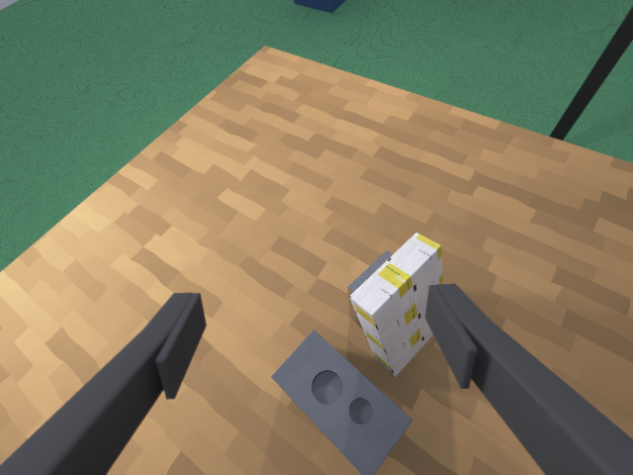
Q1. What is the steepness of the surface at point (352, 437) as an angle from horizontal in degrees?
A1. 0

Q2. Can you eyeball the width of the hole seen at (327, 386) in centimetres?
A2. 3.1

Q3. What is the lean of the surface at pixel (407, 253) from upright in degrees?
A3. 74

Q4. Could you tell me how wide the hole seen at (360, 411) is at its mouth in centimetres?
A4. 2.2

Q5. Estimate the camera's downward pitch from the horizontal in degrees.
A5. 59

